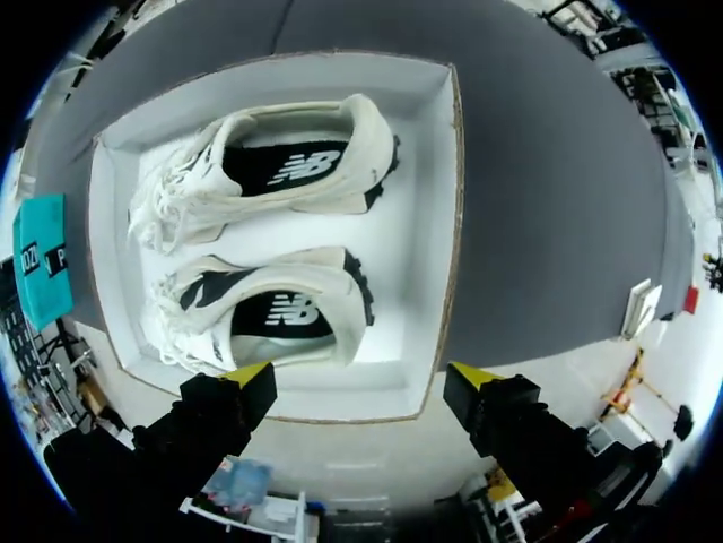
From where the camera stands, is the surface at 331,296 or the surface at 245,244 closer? The surface at 331,296.
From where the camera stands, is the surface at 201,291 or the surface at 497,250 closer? The surface at 201,291.
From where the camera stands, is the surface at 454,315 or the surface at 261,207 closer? The surface at 261,207.
